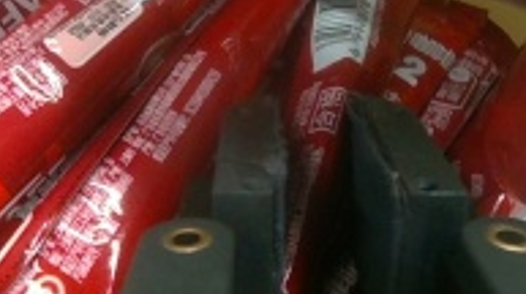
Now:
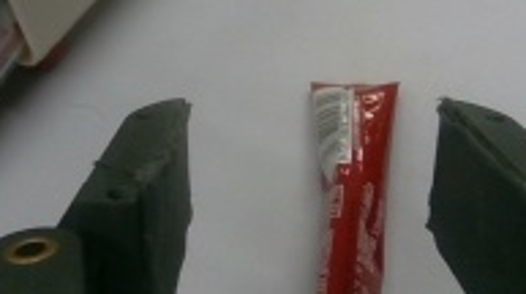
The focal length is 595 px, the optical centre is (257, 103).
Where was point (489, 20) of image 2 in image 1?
out of view
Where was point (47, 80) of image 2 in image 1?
hidden
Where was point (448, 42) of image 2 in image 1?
out of view
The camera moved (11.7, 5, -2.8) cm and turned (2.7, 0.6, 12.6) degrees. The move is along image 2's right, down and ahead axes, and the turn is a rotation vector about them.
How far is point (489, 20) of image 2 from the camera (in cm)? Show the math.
In image 1: out of view, so can't triangulate
Depth ≈ 20.5 cm
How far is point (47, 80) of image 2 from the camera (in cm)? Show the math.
In image 1: hidden, so can't triangulate
Depth ≈ 19.1 cm
